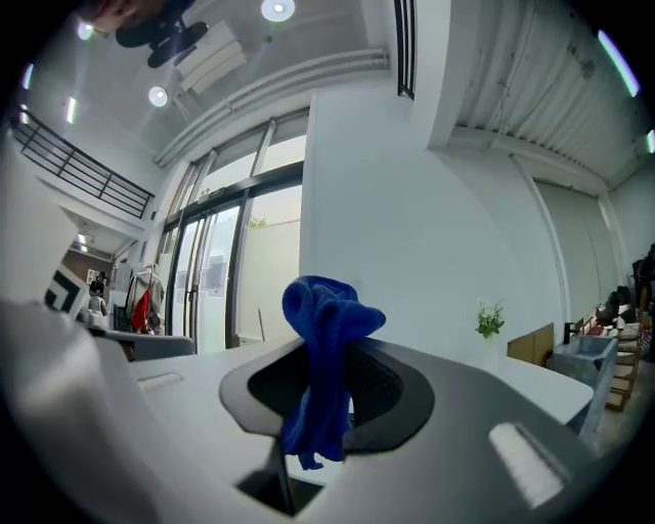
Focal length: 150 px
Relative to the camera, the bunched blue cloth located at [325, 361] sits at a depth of 8.8 centimeters.
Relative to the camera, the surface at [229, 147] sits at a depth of 258.8 centimeters.
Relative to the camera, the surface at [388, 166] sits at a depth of 110.2 centimeters.
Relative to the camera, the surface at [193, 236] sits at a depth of 195.7 centimeters.
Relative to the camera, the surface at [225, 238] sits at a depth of 177.1 centimeters.
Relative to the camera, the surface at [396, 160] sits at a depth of 110.0 centimeters.
